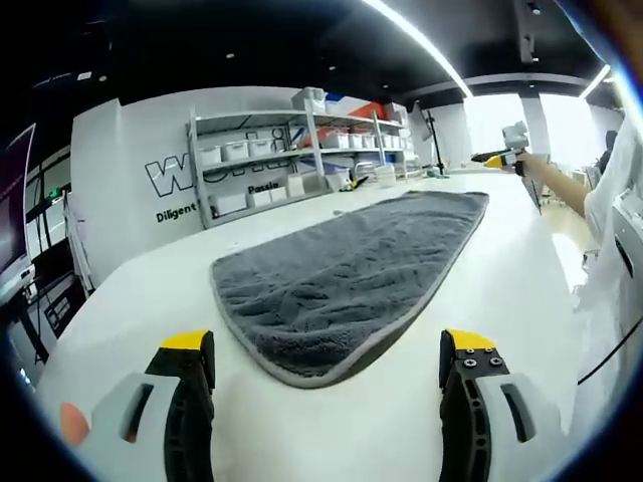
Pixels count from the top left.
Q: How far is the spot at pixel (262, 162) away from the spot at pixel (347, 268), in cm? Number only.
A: 295.8
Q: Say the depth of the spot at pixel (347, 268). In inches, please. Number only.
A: 9.1
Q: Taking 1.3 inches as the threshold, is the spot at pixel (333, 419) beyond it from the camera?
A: Yes.
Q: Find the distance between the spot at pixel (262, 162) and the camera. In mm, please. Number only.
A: 2802
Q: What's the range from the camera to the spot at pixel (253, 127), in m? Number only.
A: 2.587
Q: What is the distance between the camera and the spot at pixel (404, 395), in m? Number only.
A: 0.084
